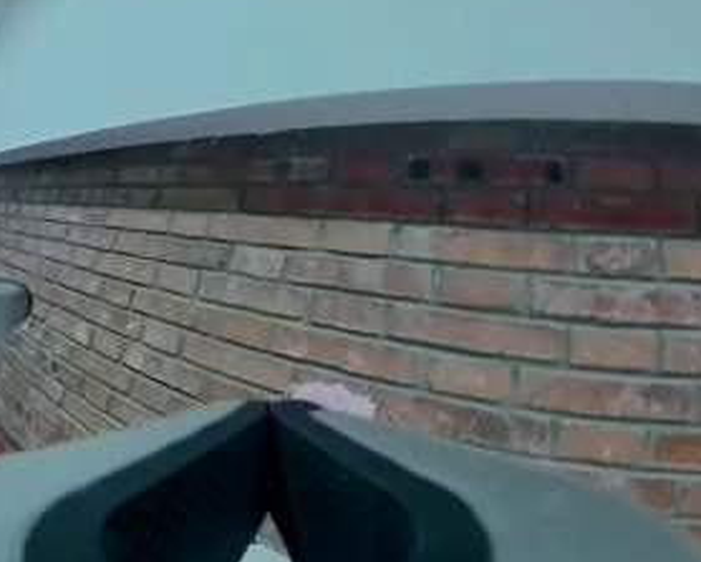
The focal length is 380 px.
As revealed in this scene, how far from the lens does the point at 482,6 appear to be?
433 mm

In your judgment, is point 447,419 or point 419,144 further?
point 419,144

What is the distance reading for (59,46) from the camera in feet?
2.924

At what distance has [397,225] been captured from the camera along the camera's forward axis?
58.7cm

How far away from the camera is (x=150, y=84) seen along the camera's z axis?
64.7cm

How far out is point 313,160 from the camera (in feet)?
2.144

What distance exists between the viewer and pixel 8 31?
1.244 metres

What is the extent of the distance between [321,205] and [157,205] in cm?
41.1

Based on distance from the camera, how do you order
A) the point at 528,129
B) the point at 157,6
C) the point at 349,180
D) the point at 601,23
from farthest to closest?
the point at 157,6, the point at 349,180, the point at 528,129, the point at 601,23

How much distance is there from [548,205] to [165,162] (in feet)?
2.569

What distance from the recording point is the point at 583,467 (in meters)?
0.456

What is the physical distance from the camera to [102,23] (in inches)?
31.36

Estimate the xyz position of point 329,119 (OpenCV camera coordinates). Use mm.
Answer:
(-29, -255, 569)

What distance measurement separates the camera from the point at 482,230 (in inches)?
21.42

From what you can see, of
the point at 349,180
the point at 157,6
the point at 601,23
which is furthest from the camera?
the point at 157,6

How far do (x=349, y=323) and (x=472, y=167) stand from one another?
0.301 metres

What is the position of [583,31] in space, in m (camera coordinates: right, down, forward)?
(0.303, -0.288, 0.385)

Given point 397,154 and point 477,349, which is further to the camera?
point 397,154

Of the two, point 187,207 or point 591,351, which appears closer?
point 591,351

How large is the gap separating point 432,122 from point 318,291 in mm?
331

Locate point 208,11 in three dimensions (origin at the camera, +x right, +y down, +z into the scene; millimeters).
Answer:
(-282, -560, 626)

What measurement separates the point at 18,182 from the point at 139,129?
0.912 m

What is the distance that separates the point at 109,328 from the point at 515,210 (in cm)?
83.8
